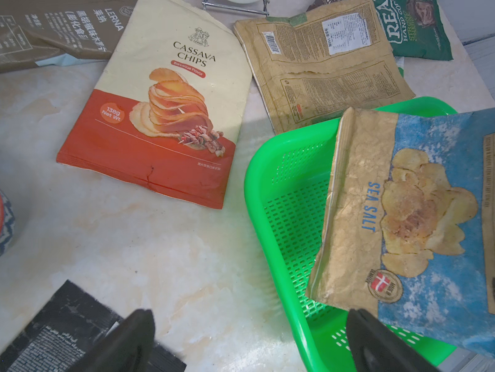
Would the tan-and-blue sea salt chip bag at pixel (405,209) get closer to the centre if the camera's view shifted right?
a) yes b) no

a

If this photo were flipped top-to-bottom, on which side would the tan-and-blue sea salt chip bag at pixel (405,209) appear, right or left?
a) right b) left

a

